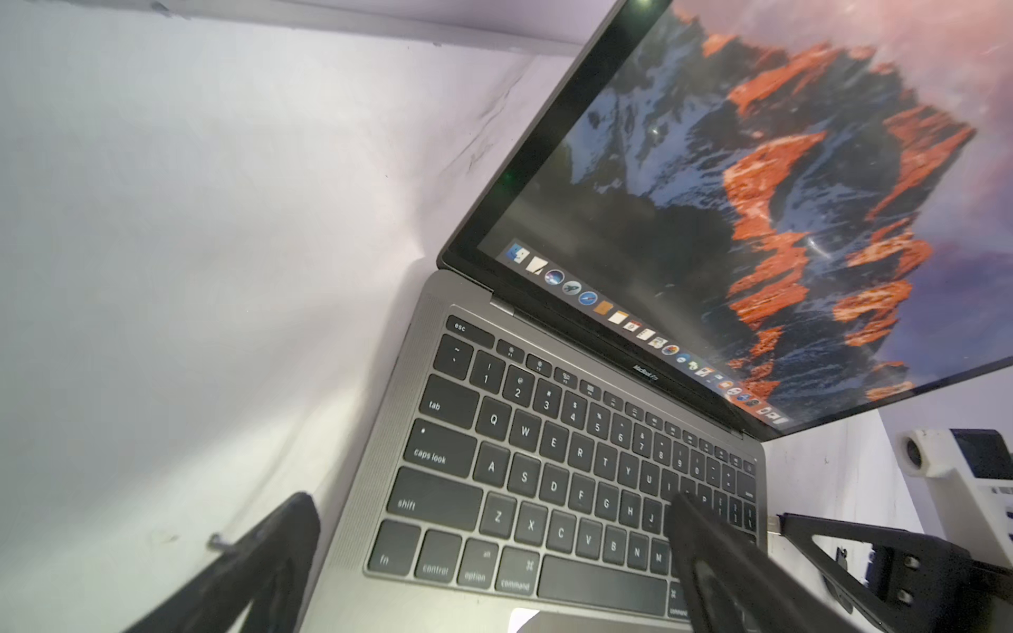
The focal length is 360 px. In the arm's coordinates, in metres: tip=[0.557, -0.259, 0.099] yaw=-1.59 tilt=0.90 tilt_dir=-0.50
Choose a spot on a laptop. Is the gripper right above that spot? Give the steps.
Laptop: pixel (547, 465)
Going straight down, the gripper lands at: (420, 483)
Gap right in the image ~ 0.066 m
Gap up in the image ~ 0.004 m
Image right, in the arm's axes = (cos(yaw), sin(yaw)) = (cos(-1.59), sin(-1.59)) = (-0.019, -1.000)
Image up, in the arm's axes = (-sin(yaw), cos(yaw)) = (1.000, -0.019)
Move = gap right * image right + gap up * image up = 0.066 * (-0.019, -1.000) + 0.004 * (1.000, -0.019) = (0.003, -0.066) m
New position = tip + move = (0.557, -0.259) + (0.003, -0.066) = (0.560, -0.325) m
Distance to move = sqrt(0.003**2 + (-0.066)**2) = 0.066 m
Lined up (within 0.02 m)? 0.066 >= 0.02, so no
